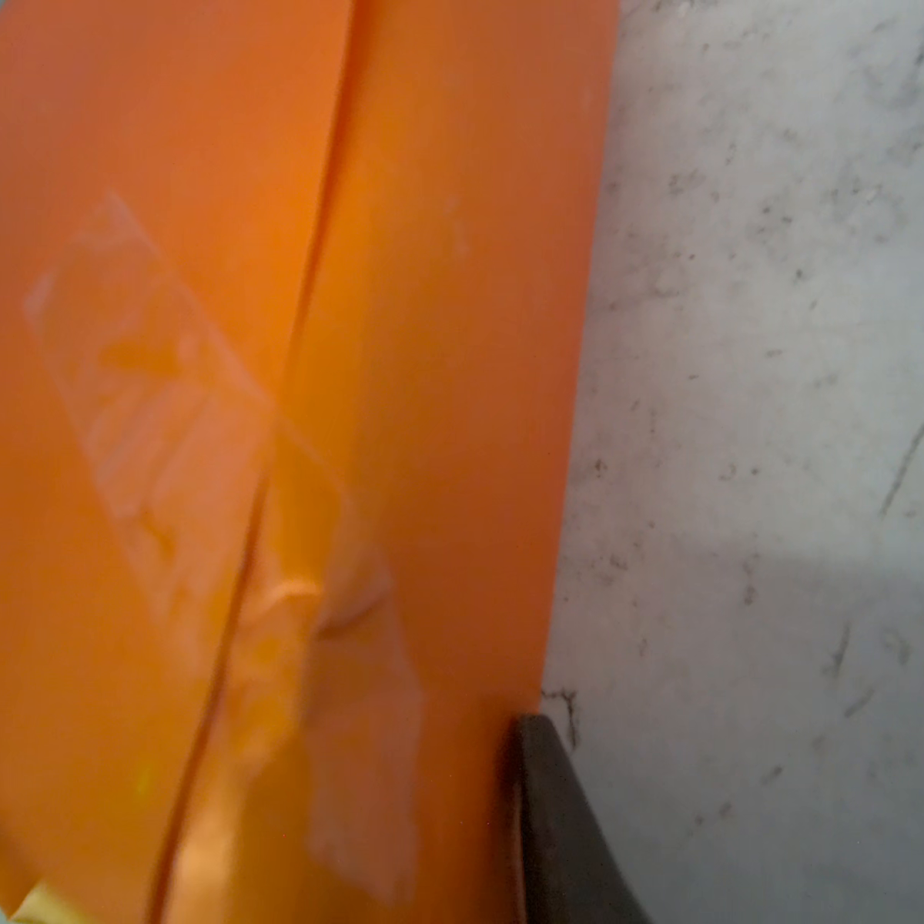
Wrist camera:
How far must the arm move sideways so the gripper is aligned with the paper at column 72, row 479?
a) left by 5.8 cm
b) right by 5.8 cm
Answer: a)
